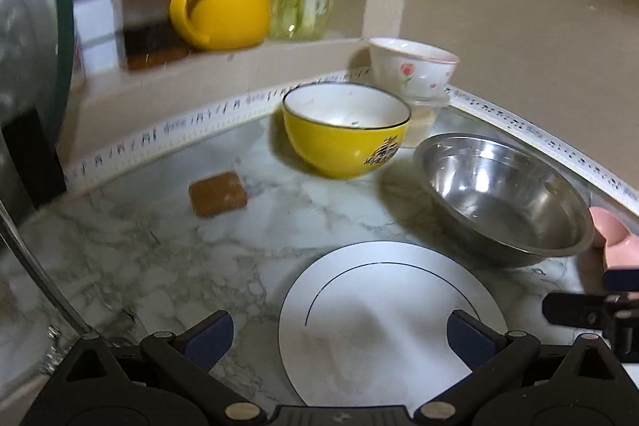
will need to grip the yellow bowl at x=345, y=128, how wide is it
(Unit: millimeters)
Close to 114 mm.
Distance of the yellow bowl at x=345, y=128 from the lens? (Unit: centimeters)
Roughly 27.1 cm.
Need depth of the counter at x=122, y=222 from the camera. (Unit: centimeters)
Estimated at 26.4 cm.
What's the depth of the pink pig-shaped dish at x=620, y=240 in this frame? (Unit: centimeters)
29.3 cm from the camera.
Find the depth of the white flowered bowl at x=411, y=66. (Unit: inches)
12.8 in or so.
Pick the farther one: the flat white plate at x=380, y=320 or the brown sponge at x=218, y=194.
The brown sponge is the farther one.
